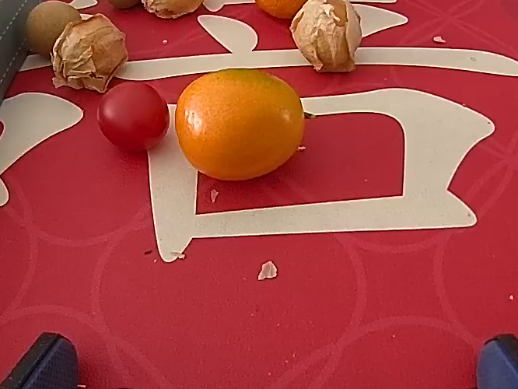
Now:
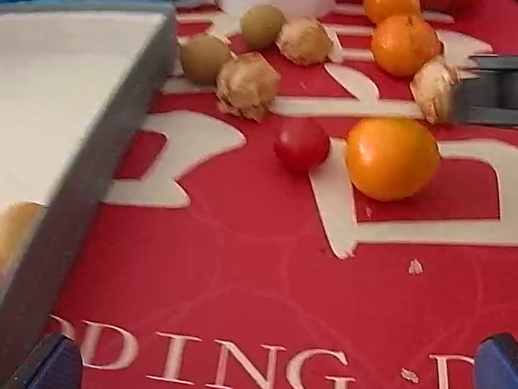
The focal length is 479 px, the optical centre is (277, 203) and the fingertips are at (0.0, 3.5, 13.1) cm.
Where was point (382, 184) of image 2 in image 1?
[217, 159]
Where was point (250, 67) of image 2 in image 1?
[84, 29]
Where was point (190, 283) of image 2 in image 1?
out of view
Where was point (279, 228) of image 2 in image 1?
[100, 226]
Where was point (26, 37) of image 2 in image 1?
out of view
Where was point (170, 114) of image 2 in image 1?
[18, 97]
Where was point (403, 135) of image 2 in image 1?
[242, 92]
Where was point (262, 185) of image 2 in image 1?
[91, 172]
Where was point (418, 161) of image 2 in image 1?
[266, 124]
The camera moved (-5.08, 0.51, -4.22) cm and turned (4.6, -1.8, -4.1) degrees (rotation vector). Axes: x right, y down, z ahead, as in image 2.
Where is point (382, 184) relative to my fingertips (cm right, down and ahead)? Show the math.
In image 1: (217, 159)
Lens distortion: small
Without the rotation = (217, 159) rotated by (-4.6, 1.8, 4.1) degrees = (234, 194)
Parallax in x = 234 − 382 = -148 px
Pixels from centre = 234 − 277 = -43 px
Depth = (focal length × move right − pixels from centre × move ahead) / parallax = (479 × (-5.08) − (-43) × (-4.22)) / (-148) = (-2433.32 − 181.46) / (-148) = -2614.78 / (-148) = 17.7 cm
Right of the camera = (x − centre x) × depth / focal length = (382 − 277) × 17.7 / 479 = 3.9 cm
Down from the camera = (y − centre y) × depth / focal length = (184 − 203) × 17.7 / 479 = -0.7 cm
Offset = (right, down, depth) − fingertips = (3.9, -0.7, 17.7) − (0.0, 3.5, 13.1) = (3.9, -4.2, 4.6) cm
Is that point where the fingertips would close? no
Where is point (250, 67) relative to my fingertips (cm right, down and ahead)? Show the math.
In image 1: (84, 29)
Lens distortion: too large to triangulate
Depth by eye ≈ 21.0 cm
Right of the camera = (x − centre x) × depth / focal length = (250 − 277) × 21.0 / 479 = -1.2 cm
Down from the camera = (y − centre y) × depth / focal length = (67 − 203) × 21.0 / 479 = -6.0 cm
Offset = (right, down, depth) − fingertips = (-1.2, -6.0, 21.0) − (0.0, 3.5, 13.1) = (-1.2, -9.5, 7.9) cm
Is that point where the fingertips would close? no
